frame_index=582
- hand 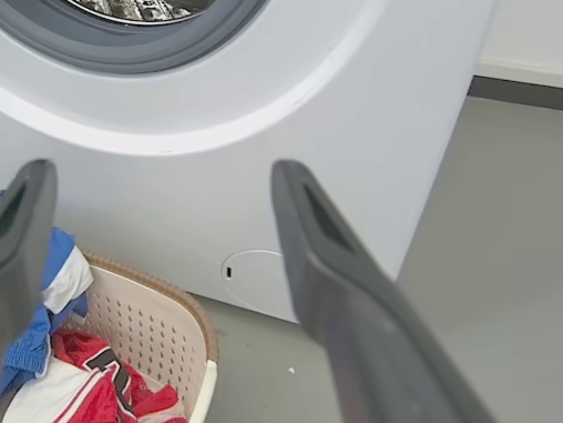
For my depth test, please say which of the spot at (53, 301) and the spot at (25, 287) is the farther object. spot at (53, 301)
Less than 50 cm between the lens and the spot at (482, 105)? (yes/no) no
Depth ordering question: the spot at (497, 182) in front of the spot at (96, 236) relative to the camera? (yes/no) no
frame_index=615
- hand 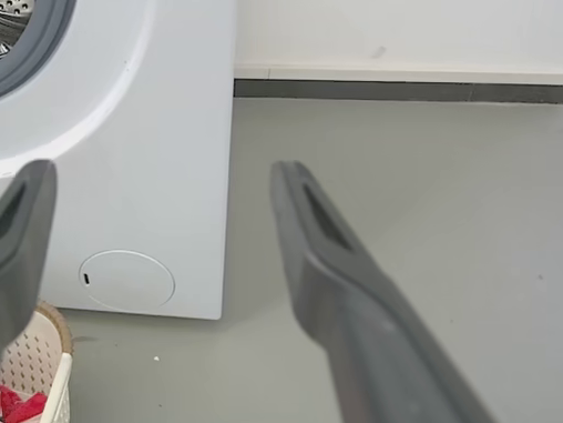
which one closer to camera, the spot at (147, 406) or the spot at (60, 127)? spot at (60, 127)
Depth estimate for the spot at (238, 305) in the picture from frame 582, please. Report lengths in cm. 69.0
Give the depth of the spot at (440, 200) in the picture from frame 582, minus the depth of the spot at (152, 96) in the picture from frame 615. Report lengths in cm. 40.6
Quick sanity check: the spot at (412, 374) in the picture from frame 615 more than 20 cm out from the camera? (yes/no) no
